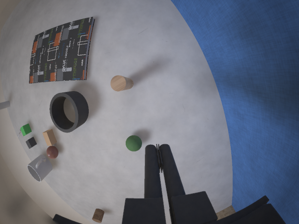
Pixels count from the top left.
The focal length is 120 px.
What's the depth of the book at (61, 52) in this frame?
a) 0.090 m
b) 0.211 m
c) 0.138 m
b) 0.211 m
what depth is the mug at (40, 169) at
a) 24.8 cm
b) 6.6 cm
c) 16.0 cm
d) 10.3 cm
a) 24.8 cm
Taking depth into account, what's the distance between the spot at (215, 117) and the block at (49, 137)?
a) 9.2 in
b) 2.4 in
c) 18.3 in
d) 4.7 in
c) 18.3 in
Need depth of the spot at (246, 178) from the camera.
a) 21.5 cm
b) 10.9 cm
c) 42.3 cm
a) 21.5 cm
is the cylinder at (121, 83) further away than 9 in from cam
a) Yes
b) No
b) No
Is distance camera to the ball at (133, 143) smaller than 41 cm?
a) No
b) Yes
b) Yes
